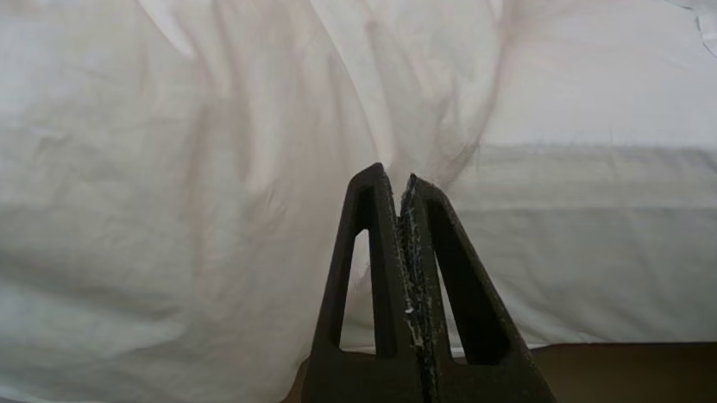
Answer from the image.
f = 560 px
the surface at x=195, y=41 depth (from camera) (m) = 0.323
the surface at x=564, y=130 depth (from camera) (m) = 0.467
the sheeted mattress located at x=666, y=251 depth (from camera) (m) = 0.499
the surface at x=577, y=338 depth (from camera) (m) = 0.561
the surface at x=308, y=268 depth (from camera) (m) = 0.367
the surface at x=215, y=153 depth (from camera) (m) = 0.316
